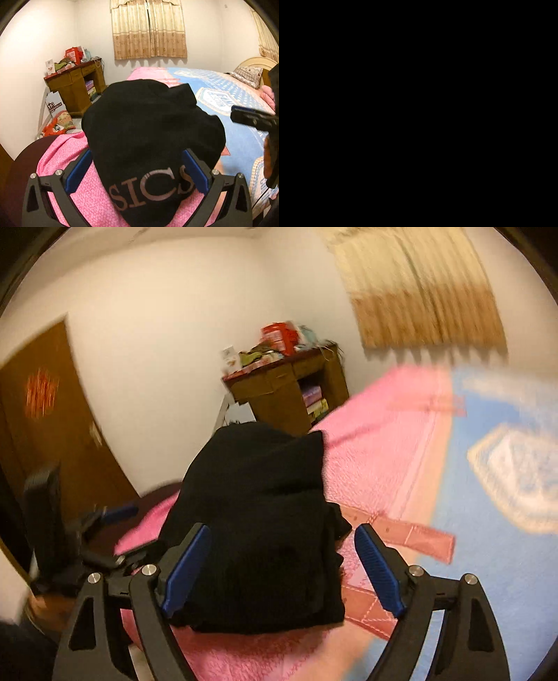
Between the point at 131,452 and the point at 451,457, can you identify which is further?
the point at 131,452

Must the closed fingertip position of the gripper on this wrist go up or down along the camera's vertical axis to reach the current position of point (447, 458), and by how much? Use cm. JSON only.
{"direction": "up", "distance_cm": 5.6}

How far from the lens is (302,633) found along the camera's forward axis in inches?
7.95

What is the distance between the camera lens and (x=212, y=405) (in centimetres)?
187.8

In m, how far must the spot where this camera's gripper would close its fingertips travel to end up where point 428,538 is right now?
0.244

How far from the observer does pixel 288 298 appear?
2053 millimetres

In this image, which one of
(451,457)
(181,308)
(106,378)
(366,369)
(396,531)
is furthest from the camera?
(366,369)

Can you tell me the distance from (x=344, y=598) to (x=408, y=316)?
7.728 feet

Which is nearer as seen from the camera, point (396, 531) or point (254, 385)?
point (396, 531)

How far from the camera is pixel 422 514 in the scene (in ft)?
0.913

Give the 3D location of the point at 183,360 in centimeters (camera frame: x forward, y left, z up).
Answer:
(160.6, 86.8, 95.2)

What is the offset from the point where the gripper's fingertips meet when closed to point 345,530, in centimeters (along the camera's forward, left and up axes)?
(18.1, -9.8, -5.8)

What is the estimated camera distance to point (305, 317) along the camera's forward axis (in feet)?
6.981

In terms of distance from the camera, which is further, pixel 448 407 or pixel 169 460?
pixel 169 460

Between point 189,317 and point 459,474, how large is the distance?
7.212 ft

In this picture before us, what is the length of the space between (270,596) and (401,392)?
0.880 meters

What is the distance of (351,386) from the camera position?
2373mm

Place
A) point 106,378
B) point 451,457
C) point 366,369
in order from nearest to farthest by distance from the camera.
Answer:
point 451,457 → point 106,378 → point 366,369

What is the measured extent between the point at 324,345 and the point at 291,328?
475 mm

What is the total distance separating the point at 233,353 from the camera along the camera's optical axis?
189.7 centimetres

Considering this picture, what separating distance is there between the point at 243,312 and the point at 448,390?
2.100 metres

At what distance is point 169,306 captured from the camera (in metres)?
1.356

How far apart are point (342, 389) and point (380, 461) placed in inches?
82.28

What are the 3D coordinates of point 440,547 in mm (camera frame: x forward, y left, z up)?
(219, -217, -108)

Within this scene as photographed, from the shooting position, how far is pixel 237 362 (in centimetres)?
193.7

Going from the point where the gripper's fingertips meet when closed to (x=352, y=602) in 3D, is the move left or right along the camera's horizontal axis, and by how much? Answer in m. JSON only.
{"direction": "right", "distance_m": 0.086}

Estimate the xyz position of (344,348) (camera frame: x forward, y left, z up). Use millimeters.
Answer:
(2124, -724, 1365)
